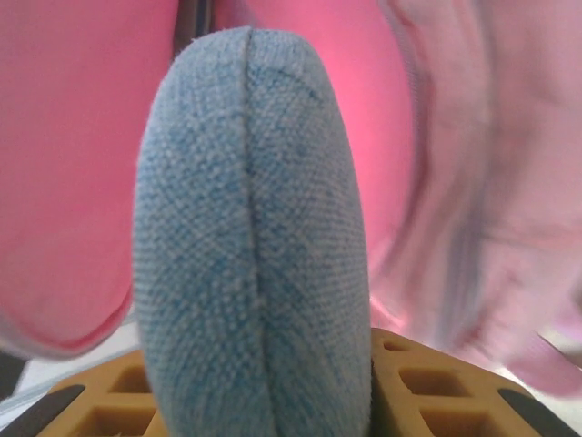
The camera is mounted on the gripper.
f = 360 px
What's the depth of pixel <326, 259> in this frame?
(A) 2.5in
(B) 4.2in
A
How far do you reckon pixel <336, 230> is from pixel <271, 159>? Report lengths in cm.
1.8cm
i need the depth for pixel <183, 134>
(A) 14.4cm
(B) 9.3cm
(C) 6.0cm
C
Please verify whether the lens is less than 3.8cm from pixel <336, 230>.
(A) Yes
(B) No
B
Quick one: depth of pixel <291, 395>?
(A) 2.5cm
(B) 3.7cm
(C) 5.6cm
C
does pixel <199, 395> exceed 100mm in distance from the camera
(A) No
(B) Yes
A
